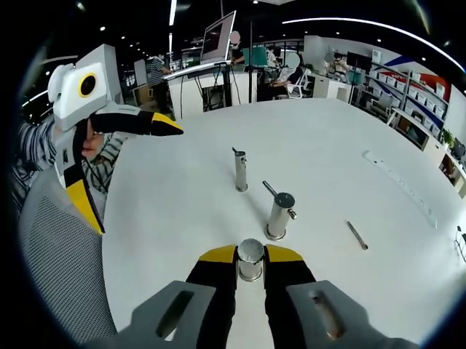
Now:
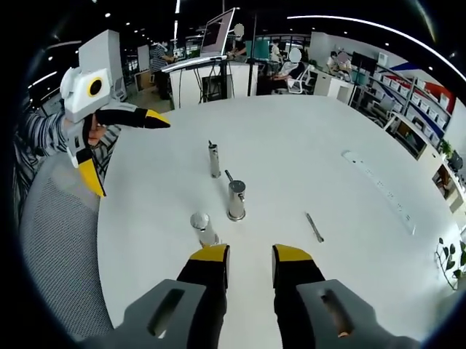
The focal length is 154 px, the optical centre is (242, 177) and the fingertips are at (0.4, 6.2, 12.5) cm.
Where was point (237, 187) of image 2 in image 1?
[285, 201]
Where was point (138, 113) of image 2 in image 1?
[143, 116]
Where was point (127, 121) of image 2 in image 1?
[130, 127]
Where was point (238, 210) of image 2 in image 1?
[280, 228]
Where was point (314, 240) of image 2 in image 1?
[358, 248]
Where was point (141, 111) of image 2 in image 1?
[146, 114]
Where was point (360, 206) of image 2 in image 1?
[391, 207]
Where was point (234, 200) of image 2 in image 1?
[279, 217]
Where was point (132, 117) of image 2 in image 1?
[136, 122]
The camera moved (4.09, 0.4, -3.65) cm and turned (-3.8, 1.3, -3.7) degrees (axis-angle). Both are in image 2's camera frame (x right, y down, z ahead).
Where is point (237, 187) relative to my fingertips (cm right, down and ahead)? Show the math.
In image 1: (285, 201)
Lens distortion: small
With the camera's turn undone = (285, 201) rotated by (3.8, -1.3, 3.7) degrees = (280, 193)
Parallax in x = 280 − 237 = 43 px
Pixels from centre = 280 − 242 = 38 px
Depth = (focal length × move right − pixels from centre × move ahead) ÷ parallax = (154 × 4.09 − 38 × (-3.65)) ÷ 43 = (629.86 − (-138.7)) ÷ 43 = 768.56 ÷ 43 = 17.9 cm
Right of the camera = (x − centre x) × depth ÷ focal length = (237 − 242) × 17.9 ÷ 154 = -0.6 cm
Down from the camera = (y − centre y) × depth ÷ focal length = (187 − 177) × 17.9 ÷ 154 = 1.2 cm
From the fingertips = (right, down, depth) − fingertips = (-0.6, 1.2, 17.9) − (0.4, 6.2, 12.5) = (-1.0, -5.0, 5.4) cm
Would closing now pinch that exact spot? no
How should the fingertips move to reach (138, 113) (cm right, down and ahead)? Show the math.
In image 1: (143, 116)
Lens distortion: too large to triangulate
Depth by eye ≈ 18.9 cm
Right of the camera ≈ -16.6 cm
Down from the camera ≈ -10.4 cm
From the fingertips = (right, down, depth) − fingertips = (-16.6, -10.4, 18.9) − (0.4, 6.2, 12.5) = (-17.0, -16.6, 6.4) cm
Would closing now pinch that exact spot? no
